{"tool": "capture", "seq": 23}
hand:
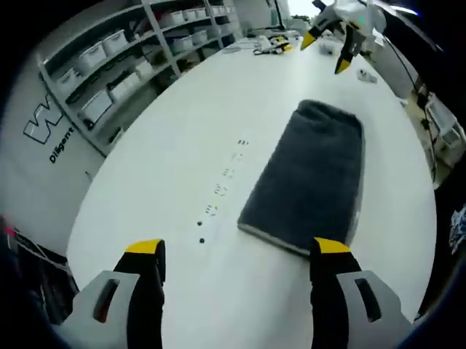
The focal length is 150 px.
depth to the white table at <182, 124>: 0.460m.
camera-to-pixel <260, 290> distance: 0.189m.
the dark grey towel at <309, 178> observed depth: 0.243m.
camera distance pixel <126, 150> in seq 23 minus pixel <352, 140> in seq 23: 0.227m.
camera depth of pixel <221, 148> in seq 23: 0.358m.
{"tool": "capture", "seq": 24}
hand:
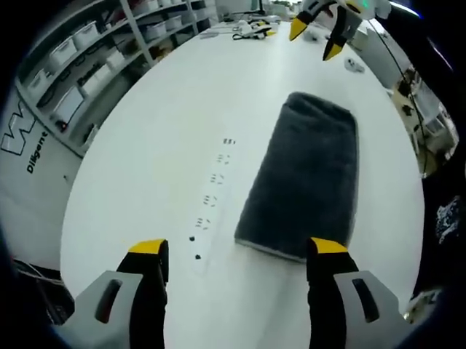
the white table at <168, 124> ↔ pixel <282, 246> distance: 0.385m.
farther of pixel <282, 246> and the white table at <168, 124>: The white table at <168, 124>.
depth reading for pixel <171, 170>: 0.305m.
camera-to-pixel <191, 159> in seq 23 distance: 0.365m.
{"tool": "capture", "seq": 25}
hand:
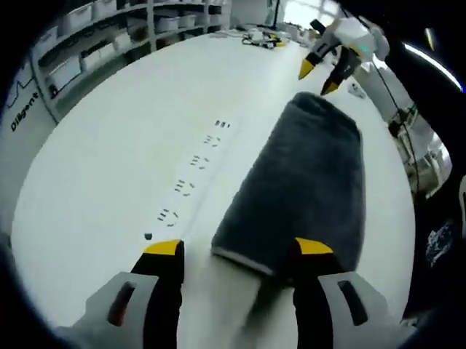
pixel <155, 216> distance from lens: 0.164m.
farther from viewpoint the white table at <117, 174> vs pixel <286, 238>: The white table at <117, 174>.
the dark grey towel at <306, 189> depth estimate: 0.176m.
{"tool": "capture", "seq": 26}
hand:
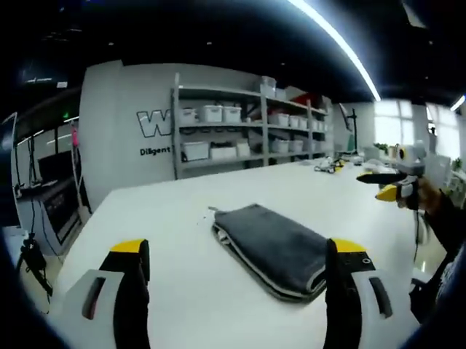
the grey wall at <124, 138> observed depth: 2.113m.
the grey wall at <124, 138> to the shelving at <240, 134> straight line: 2.416m.
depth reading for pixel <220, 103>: 2.955m.
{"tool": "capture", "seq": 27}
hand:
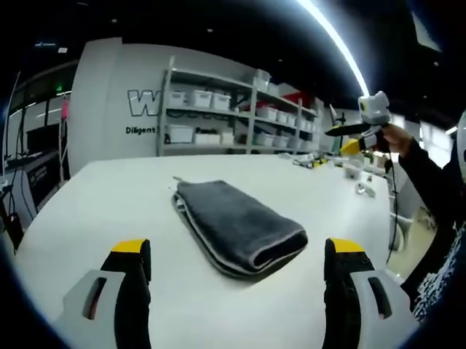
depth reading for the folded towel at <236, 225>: 0.276m.
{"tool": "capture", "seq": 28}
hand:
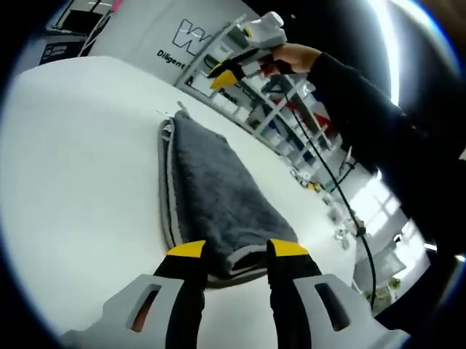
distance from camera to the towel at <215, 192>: 0.179m.
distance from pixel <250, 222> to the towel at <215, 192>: 0.054m.
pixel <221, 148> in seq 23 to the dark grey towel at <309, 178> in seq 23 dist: 0.208m.
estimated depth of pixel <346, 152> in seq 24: 0.243m.
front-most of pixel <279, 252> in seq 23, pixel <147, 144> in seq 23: Pixel <279, 252> in seq 23.
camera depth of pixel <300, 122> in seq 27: 3.764m.
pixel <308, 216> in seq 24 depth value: 0.210m.
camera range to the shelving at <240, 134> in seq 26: 3.381m.
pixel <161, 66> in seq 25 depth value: 0.404m.
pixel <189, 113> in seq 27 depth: 2.722m.
